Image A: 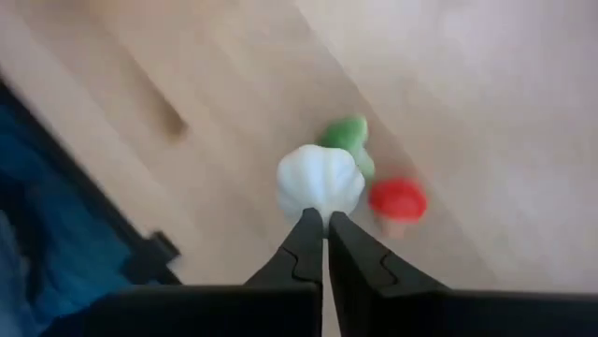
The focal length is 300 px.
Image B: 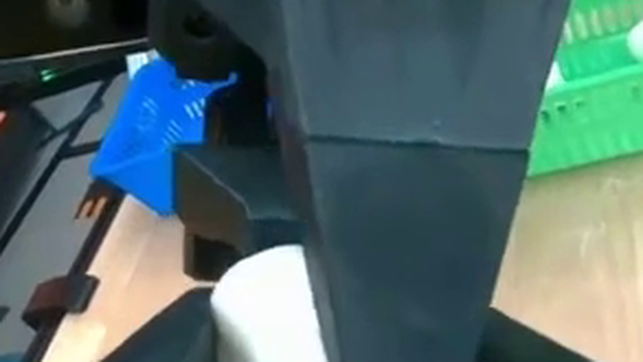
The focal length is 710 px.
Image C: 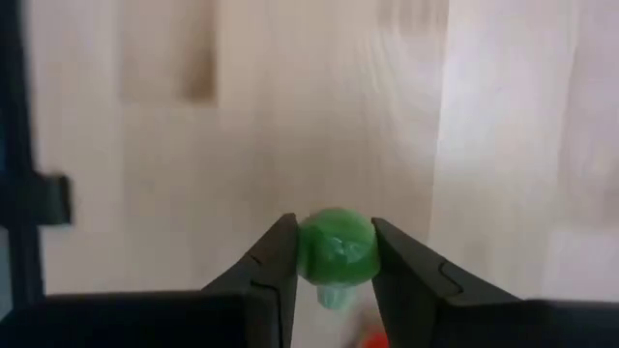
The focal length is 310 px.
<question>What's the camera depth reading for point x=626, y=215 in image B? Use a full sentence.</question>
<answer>The camera sees point x=626, y=215 in image B at a depth of 30.9 centimetres.</answer>
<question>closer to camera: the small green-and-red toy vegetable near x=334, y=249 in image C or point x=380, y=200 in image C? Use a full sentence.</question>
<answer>Between the small green-and-red toy vegetable near x=334, y=249 in image C and point x=380, y=200 in image C, the lens is nearest to the small green-and-red toy vegetable near x=334, y=249 in image C.</answer>
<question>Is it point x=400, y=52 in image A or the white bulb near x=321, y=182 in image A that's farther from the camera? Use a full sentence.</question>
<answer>Comparing point x=400, y=52 in image A with the white bulb near x=321, y=182 in image A, the object at greater depth is point x=400, y=52 in image A.</answer>
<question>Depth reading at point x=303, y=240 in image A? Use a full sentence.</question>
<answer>From where the picture was taken, point x=303, y=240 in image A is about 7.9 centimetres away.</answer>
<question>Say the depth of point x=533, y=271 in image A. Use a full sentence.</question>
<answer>In camera coordinates, point x=533, y=271 in image A has a depth of 16.5 centimetres.</answer>
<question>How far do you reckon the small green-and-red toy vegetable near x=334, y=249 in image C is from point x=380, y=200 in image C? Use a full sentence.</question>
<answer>The estimated distance from point x=380, y=200 in image C to the small green-and-red toy vegetable near x=334, y=249 in image C is 5.1 centimetres.</answer>
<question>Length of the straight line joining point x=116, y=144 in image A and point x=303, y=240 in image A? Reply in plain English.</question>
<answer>Straight-line distance, point x=116, y=144 in image A to point x=303, y=240 in image A: 18.3 centimetres.</answer>
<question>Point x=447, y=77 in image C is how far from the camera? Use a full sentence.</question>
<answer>The camera is separated from point x=447, y=77 in image C by 12.3 centimetres.</answer>
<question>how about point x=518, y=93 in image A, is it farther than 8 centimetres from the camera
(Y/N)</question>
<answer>Y</answer>
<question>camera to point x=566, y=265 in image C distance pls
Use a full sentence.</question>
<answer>The estimated depth of point x=566, y=265 in image C from the camera is 12.6 centimetres.</answer>
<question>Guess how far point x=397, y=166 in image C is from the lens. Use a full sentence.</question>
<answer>From where the picture was taken, point x=397, y=166 in image C is about 12.9 centimetres away.</answer>
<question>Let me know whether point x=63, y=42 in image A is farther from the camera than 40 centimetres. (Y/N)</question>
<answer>N</answer>
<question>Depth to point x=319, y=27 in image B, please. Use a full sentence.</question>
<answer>Point x=319, y=27 in image B appears at a camera distance of 9.1 centimetres.</answer>
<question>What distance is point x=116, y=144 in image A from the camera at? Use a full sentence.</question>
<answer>The z-distance from the camera to point x=116, y=144 in image A is 20.6 centimetres.</answer>
